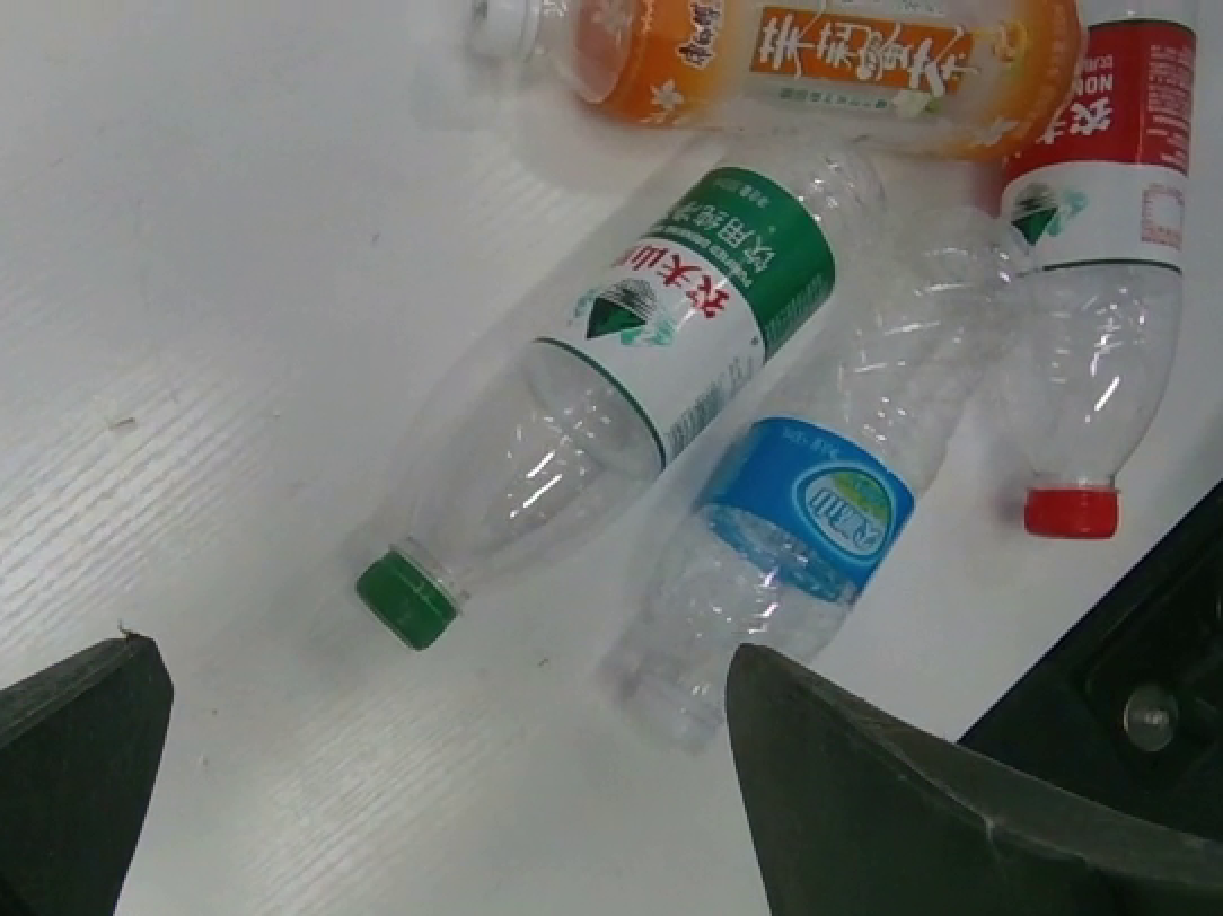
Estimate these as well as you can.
What's the biggest dimension of the bottle at pixel (617, 384)?
A. 12 centimeters
B. 22 centimeters
B.
Does the bottle at pixel (617, 384) have a width larger than 7.2 centimeters?
A. No
B. Yes
A.
How far does the bottle at pixel (617, 384) lie from the point of view of this shot?
A. 30 centimeters
B. 20 centimeters
C. 8 centimeters
D. 13 centimeters
A.
